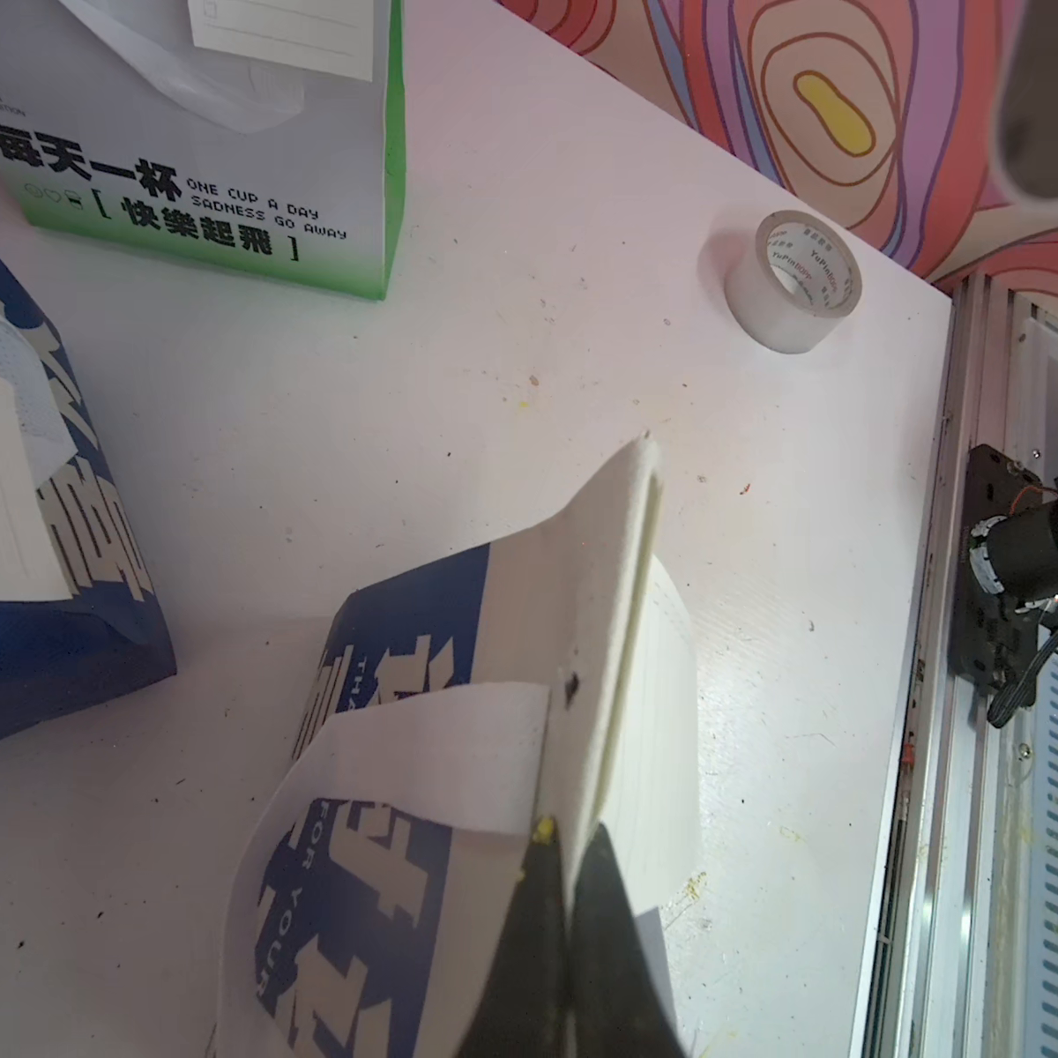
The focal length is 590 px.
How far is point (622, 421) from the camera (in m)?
0.421
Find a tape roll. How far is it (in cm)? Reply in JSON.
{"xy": [777, 277], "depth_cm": 45.4}
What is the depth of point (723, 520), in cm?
42.0
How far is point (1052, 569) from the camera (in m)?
0.412
